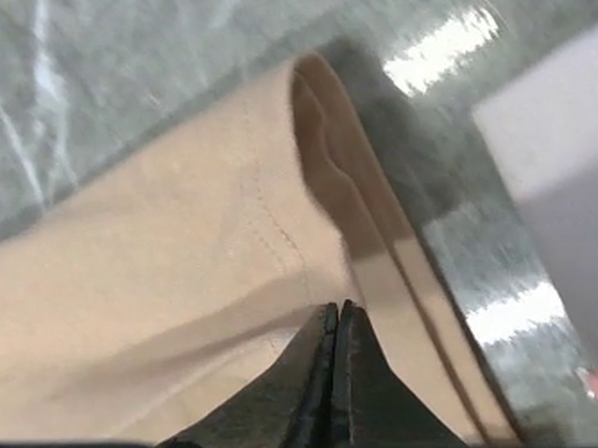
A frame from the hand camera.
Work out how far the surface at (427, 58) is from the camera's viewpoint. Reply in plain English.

From the viewpoint of this photo, the surface at (427, 58) is 16.9 cm away.

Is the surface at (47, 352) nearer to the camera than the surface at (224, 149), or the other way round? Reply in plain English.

Depth-wise, of the surface at (224, 149) and the surface at (47, 352), the nearer is the surface at (224, 149).

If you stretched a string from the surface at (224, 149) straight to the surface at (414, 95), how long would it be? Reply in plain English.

The actual distance between the surface at (224, 149) and the surface at (414, 95) is close to 5.3 cm.

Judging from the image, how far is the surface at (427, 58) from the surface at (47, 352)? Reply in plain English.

Between the surface at (427, 58) and the surface at (47, 352), the distance is 17.8 cm.

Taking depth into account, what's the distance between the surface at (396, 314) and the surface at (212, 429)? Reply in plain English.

The real-world distance between the surface at (396, 314) and the surface at (212, 429) is approximately 11.3 cm.

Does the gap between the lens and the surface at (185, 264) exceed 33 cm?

no

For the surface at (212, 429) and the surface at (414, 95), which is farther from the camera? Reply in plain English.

Of the surface at (212, 429) and the surface at (414, 95), the more remote from the camera is the surface at (414, 95).

